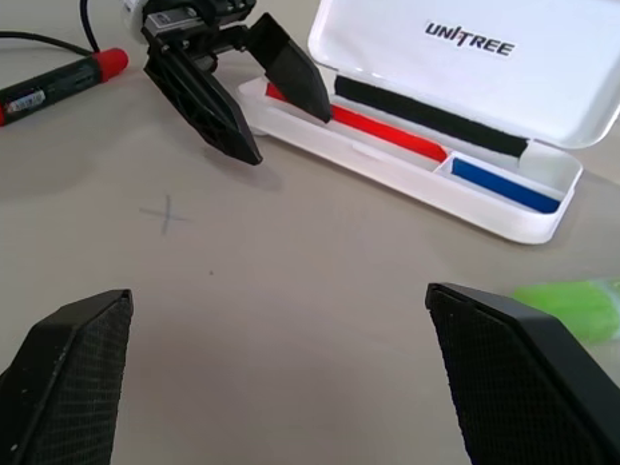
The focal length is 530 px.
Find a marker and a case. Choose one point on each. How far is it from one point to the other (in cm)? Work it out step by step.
Marker: pixel (8, 106), depth ≈ 34.8 cm
Case: pixel (533, 52), depth ≈ 32.2 cm
Gap in the image plane ≈ 33.5 cm
Depth gap = 34.8 - 32.2 = 2.6 cm
Straight-line distance = sqrt(gap in the image plane^2 + depth gap^2) = sqrt(33.5^2 + 2.6^2) = 33.6 cm
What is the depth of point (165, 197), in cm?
30.8
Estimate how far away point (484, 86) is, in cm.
34.5
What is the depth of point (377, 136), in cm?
34.8
